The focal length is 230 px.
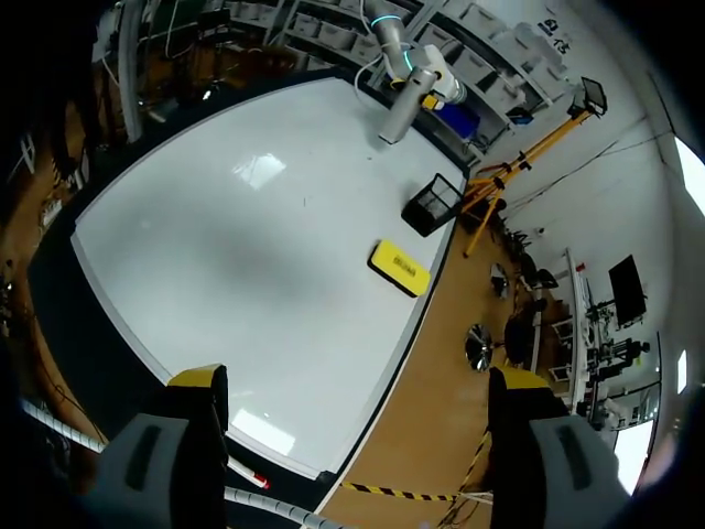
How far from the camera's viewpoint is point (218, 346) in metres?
0.240

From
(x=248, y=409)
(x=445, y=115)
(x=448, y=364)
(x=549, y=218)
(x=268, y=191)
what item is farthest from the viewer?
(x=549, y=218)

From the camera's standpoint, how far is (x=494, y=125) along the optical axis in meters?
1.661

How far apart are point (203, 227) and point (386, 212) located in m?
0.329

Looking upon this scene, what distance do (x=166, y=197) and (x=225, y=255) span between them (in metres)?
0.153

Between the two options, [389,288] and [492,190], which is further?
[492,190]

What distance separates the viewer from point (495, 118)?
5.263 ft

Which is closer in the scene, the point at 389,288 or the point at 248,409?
the point at 248,409

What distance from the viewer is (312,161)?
41.2 cm

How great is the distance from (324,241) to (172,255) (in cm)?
23.5

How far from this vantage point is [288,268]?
12.55 inches

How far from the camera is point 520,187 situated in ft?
6.596

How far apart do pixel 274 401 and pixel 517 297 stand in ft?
8.418

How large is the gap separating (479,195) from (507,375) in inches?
80.05

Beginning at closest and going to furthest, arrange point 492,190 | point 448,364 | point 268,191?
point 268,191 < point 448,364 < point 492,190

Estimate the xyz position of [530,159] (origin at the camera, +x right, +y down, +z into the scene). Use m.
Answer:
(1.291, -0.830, 1.241)

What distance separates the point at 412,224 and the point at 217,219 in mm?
359

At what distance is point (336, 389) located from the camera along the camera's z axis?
0.286 metres

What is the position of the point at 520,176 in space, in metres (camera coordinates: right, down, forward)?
(1.757, -1.008, 1.922)

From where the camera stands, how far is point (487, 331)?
1.619 m

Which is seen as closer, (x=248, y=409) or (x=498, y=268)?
(x=248, y=409)

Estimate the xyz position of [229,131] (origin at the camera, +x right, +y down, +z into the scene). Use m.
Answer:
(-0.257, -0.276, 0.352)

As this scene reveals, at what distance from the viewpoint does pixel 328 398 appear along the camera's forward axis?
0.276 metres
